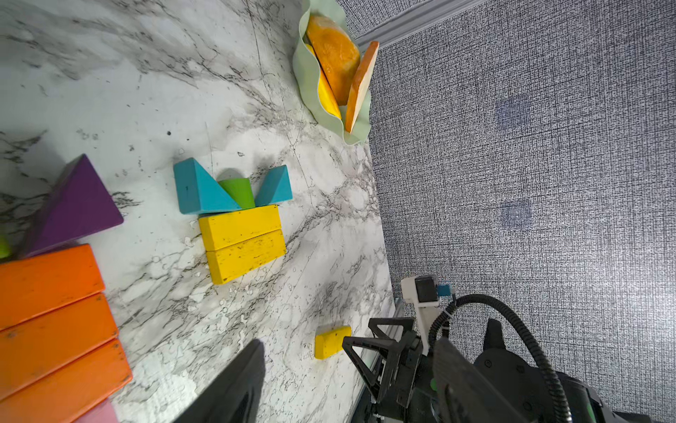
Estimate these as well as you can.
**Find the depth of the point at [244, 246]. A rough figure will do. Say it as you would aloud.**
two hundred thirty-eight millimetres

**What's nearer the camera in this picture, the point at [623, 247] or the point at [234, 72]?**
the point at [234, 72]

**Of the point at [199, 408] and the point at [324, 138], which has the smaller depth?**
the point at [199, 408]

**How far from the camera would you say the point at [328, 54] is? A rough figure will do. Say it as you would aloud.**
three hundred thirty-six millimetres

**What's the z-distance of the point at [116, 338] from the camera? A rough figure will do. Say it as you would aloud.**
one hundred forty-seven millimetres

